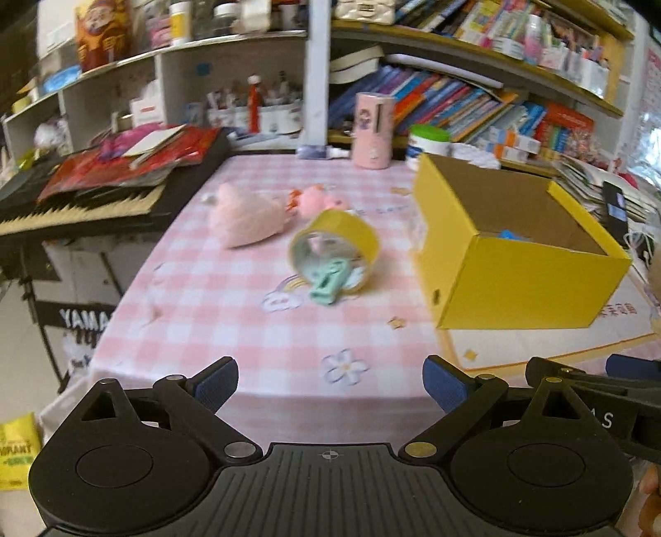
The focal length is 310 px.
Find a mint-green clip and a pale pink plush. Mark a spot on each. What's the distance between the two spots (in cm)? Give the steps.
Mint-green clip: pixel (334, 274), depth: about 32.7 cm
Pale pink plush: pixel (244, 217), depth: about 35.7 cm
Difference across the image: about 12.9 cm
Depth difference = 35.7 - 32.7 = 3.0 cm
Total distance = sqrt(difference across the image^2 + depth difference^2) = sqrt(12.9^2 + 3.0^2) = 13.2 cm
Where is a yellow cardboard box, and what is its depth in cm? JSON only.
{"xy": [554, 278], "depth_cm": 25.2}
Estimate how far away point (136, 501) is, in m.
0.037
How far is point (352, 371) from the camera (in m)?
0.267
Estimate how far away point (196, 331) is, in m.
0.290
